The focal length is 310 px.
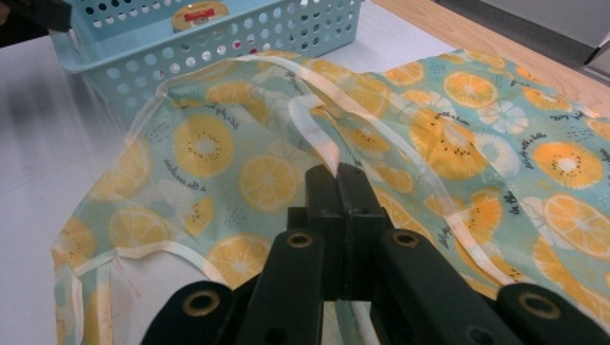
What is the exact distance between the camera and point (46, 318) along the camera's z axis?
0.671ft

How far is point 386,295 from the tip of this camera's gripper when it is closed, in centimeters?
4.7

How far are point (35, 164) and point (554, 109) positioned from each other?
1.558 ft

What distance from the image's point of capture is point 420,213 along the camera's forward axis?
0.209 m

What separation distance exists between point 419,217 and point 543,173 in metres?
0.124

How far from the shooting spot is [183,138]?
206 millimetres

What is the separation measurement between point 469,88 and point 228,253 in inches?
10.76

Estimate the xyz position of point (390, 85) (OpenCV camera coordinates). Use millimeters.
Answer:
(87, -88, 316)

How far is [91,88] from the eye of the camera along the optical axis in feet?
1.124

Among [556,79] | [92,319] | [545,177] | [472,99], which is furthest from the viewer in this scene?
[556,79]

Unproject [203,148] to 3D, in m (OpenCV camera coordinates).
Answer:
(-0.067, -0.015, 0.207)

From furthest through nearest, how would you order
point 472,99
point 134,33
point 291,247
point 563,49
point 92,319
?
point 563,49
point 134,33
point 472,99
point 92,319
point 291,247

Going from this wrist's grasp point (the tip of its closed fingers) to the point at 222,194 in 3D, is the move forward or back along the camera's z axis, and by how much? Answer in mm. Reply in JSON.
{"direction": "forward", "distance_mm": 107}

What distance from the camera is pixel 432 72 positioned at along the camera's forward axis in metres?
0.323

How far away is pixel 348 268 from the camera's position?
83 mm

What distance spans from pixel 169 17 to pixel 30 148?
9.51 inches

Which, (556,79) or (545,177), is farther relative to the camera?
(556,79)

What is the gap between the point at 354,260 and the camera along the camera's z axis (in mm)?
82

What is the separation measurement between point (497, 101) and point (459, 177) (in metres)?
0.132

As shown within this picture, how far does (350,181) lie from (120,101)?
24.3cm

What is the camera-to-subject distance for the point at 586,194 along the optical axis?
23.6 cm

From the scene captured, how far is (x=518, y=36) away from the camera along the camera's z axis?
1.453 meters

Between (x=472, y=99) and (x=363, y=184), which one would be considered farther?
(x=472, y=99)

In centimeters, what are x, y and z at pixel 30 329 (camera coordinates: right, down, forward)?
(-17.6, 10.2, 20.1)

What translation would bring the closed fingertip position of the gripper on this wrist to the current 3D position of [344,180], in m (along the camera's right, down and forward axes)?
(0.005, -0.004, -0.007)

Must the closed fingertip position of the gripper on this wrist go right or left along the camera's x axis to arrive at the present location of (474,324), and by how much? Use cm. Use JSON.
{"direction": "right", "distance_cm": 1.8}
